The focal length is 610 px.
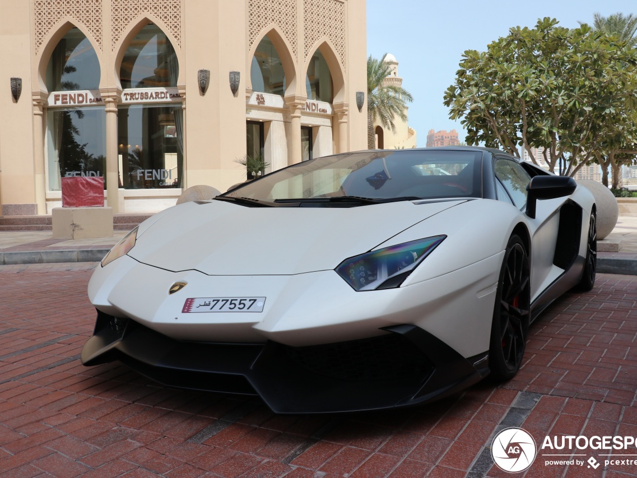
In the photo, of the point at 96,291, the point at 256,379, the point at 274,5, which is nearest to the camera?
the point at 256,379

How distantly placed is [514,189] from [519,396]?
1306mm

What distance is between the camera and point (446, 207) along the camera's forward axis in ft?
8.73

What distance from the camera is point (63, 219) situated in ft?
38.1

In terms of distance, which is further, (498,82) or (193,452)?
(498,82)

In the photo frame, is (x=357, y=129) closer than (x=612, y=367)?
No

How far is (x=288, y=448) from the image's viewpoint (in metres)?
2.15

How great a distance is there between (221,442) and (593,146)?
18.5 m

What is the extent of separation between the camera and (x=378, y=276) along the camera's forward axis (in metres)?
2.22

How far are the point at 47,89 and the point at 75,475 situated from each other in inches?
755

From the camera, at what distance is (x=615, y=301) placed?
4893 millimetres

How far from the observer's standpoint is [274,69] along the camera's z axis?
20.7 meters

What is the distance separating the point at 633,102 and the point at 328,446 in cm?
1626

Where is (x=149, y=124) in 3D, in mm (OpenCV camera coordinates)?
(-5258, -3551, 18872)

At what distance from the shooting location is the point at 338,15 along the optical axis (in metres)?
21.4

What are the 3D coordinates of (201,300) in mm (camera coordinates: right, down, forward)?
(-434, 226, 2252)

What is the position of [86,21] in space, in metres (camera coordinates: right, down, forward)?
(-6.89, -6.48, 18.01)

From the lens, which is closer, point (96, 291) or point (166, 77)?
point (96, 291)

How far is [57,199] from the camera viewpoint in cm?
1863

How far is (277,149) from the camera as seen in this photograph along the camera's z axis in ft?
67.8

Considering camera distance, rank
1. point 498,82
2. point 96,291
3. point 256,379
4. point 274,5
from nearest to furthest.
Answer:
point 256,379 → point 96,291 → point 498,82 → point 274,5

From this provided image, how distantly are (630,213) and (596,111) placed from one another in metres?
6.13

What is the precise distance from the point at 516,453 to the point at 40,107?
63.1 ft
